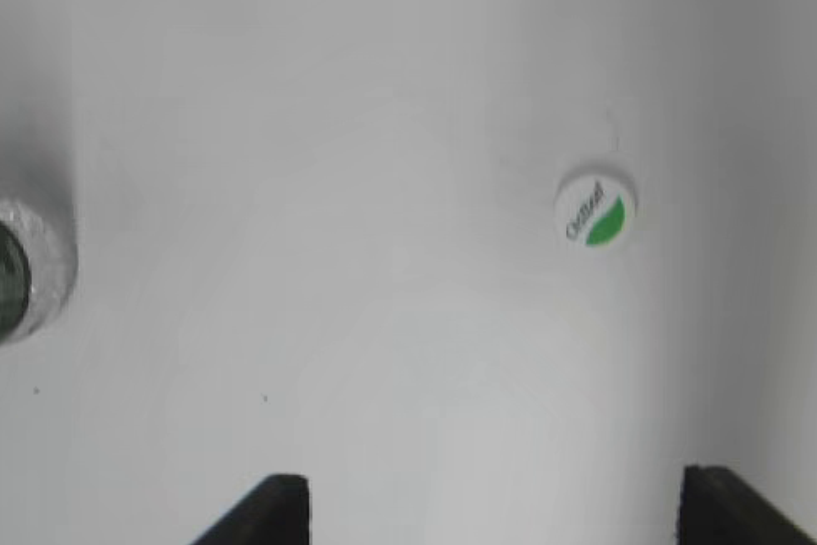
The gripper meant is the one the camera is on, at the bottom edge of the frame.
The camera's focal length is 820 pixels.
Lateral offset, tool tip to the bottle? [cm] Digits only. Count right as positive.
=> -17.4
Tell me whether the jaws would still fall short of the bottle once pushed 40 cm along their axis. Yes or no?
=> no
